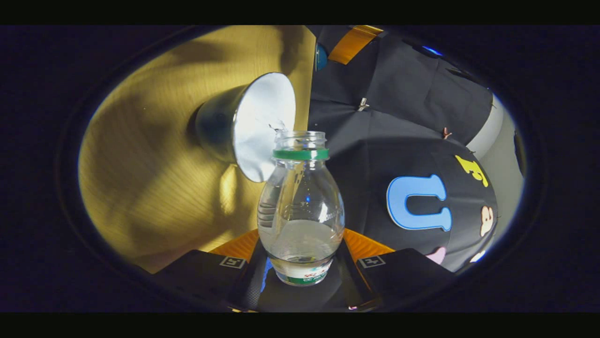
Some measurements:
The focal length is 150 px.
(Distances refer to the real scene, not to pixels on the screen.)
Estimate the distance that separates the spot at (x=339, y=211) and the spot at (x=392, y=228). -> Estimated: 46.8 centimetres.
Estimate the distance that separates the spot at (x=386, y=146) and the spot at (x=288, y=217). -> Estimated: 56.3 centimetres.
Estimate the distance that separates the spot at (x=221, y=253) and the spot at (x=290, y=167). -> Estimated: 8.6 centimetres.
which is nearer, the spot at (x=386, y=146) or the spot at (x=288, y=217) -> Going with the spot at (x=288, y=217).
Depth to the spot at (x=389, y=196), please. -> Roughly 44.6 centimetres from the viewpoint.
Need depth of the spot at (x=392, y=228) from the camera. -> 41.2 centimetres, roughly.
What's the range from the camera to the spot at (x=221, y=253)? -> 8.1 centimetres, roughly.
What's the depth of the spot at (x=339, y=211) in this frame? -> 9.7 centimetres, roughly.
